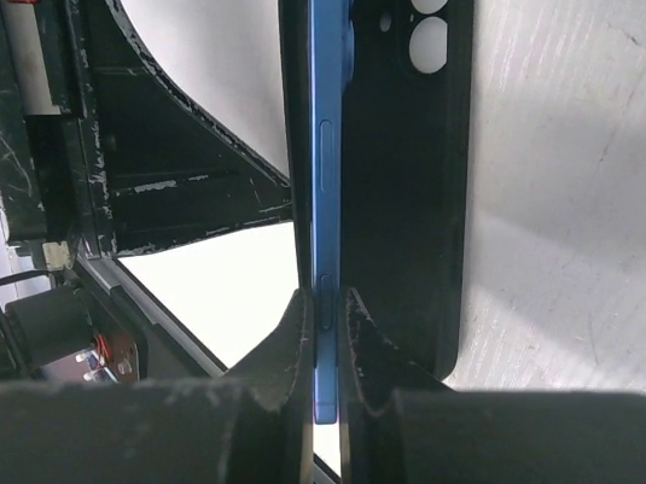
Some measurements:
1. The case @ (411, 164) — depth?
15.9 centimeters
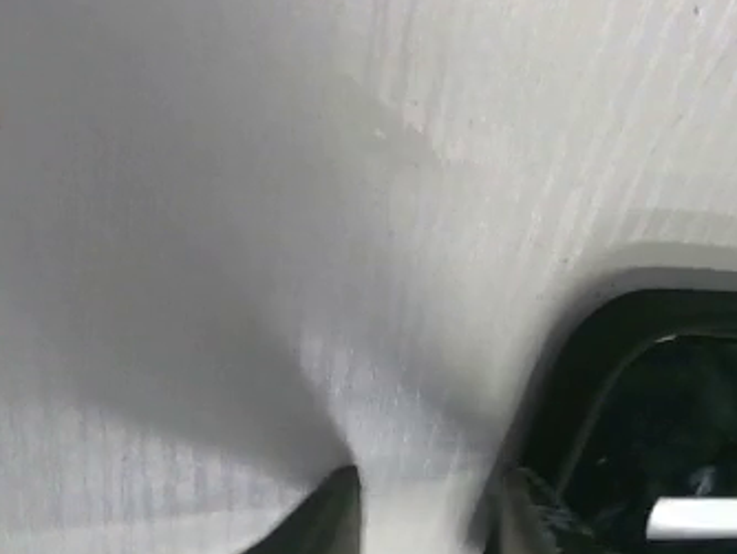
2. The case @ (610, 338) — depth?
13.7 centimeters
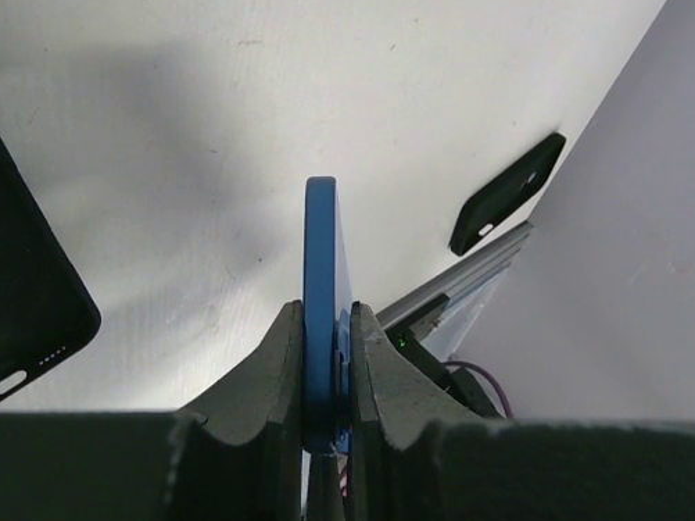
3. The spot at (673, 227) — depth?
62.6 centimeters
